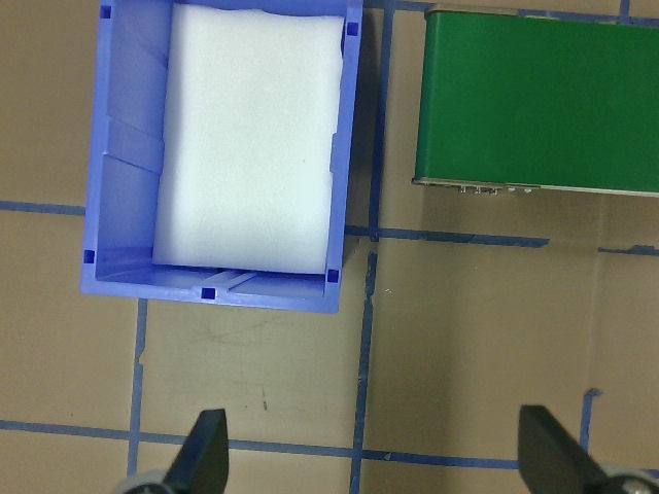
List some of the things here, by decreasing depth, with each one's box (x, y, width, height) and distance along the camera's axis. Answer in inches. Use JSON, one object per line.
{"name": "white foam sheet", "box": [153, 4, 190, 270], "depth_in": 18.6}
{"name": "blue plastic bin", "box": [81, 0, 281, 313], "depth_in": 15.9}

